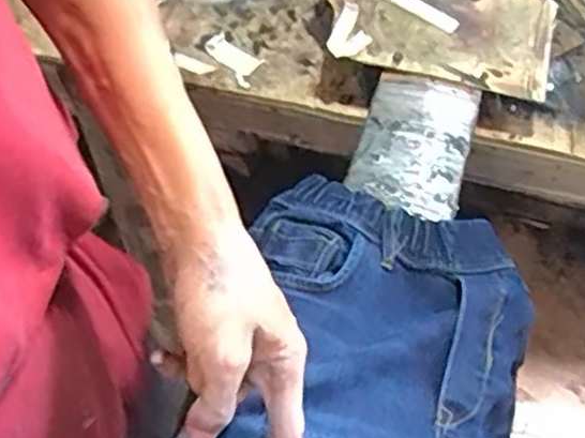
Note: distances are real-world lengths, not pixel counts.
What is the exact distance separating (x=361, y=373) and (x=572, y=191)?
37.4 centimetres

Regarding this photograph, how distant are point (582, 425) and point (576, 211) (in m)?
0.45

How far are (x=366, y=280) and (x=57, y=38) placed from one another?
258 mm

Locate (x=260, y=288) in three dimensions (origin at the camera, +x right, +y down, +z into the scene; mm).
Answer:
(-15, 38, 434)

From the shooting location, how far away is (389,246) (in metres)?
0.56

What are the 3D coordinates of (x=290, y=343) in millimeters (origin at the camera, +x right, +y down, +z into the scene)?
(1, 70, 444)

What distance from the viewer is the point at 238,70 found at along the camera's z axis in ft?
2.54

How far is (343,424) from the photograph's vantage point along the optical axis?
490mm

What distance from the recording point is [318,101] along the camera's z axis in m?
0.76

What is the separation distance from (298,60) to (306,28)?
0.174 ft

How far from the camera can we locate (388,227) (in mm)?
576

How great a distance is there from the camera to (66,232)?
16.05 inches

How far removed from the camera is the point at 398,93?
26.75 inches

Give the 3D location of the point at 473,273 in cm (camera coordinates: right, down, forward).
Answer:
(14.0, 4.2, 57.5)

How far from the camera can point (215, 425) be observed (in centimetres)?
42.6

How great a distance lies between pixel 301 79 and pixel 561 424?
37.46 inches

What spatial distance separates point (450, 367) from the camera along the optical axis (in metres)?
0.53

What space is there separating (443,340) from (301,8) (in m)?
0.45
